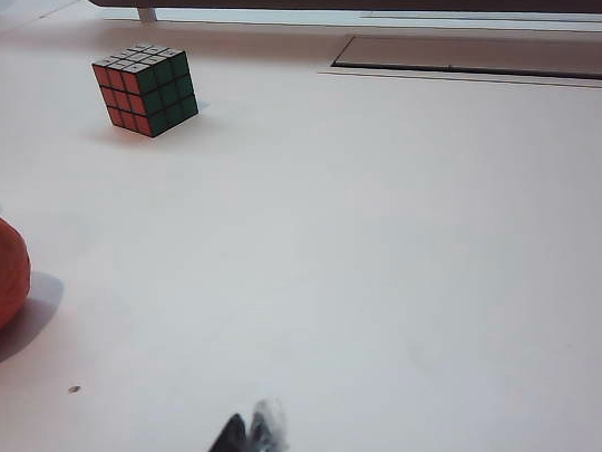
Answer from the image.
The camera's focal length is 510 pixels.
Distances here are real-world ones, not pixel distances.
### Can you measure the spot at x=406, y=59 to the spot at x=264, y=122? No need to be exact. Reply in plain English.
19 centimeters or so.

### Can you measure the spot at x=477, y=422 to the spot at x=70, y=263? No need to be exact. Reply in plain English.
25 centimeters or so.

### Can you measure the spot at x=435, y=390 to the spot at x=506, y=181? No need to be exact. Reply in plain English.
18 centimeters or so.

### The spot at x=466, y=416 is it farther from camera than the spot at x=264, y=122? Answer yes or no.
no

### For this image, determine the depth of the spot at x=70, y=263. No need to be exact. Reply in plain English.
Roughly 32 centimeters from the viewpoint.

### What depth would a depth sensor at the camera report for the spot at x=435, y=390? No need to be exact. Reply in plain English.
The camera is 23 centimeters from the spot at x=435, y=390.

